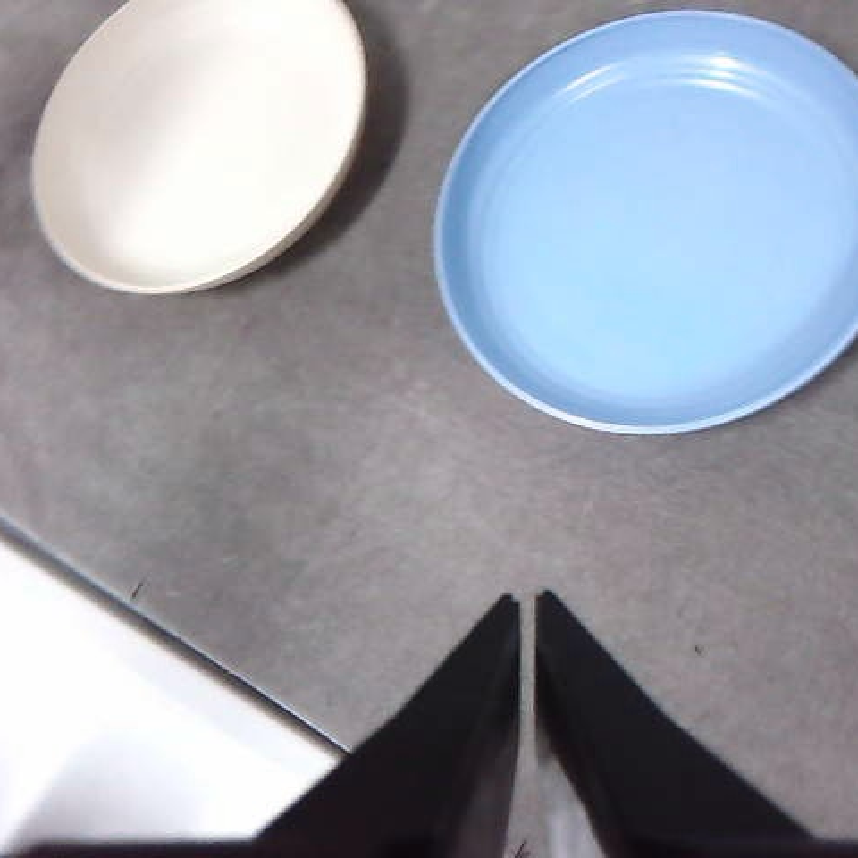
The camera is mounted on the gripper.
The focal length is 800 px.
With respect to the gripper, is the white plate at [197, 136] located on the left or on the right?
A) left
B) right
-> A
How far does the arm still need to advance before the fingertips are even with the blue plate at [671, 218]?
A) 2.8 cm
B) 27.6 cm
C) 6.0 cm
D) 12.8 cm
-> B
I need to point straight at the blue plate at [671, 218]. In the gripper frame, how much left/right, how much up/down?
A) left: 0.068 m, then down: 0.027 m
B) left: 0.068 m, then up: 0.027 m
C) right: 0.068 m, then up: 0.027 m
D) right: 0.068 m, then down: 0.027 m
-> C
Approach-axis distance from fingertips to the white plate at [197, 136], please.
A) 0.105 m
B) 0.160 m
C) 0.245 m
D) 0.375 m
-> D
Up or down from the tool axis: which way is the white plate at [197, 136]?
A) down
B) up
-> B
